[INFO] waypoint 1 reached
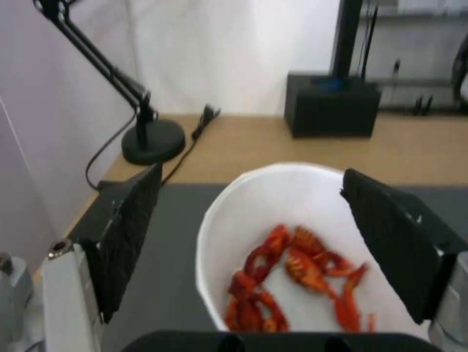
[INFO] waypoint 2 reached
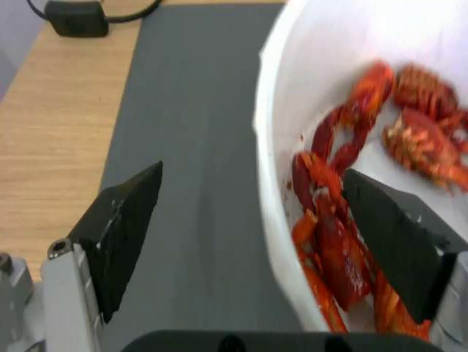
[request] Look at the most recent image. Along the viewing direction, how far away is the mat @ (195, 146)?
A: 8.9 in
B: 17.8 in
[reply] A
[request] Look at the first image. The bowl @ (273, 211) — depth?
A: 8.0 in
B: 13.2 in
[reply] B
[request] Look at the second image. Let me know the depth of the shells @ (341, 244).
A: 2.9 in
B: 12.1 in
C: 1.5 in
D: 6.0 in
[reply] D
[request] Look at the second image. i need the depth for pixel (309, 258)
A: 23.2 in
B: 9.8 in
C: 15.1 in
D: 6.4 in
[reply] D
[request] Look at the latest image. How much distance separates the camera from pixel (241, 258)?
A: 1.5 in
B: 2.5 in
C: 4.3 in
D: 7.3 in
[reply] D
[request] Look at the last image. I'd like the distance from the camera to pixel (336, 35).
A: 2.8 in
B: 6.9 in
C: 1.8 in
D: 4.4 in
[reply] B
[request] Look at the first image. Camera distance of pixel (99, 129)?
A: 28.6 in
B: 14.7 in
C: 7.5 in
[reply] A
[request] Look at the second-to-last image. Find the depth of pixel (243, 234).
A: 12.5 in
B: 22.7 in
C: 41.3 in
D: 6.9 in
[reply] A
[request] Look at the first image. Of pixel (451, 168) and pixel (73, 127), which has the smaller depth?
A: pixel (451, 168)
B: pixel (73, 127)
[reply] A
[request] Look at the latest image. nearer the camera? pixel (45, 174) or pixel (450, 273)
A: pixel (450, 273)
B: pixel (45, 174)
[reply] A
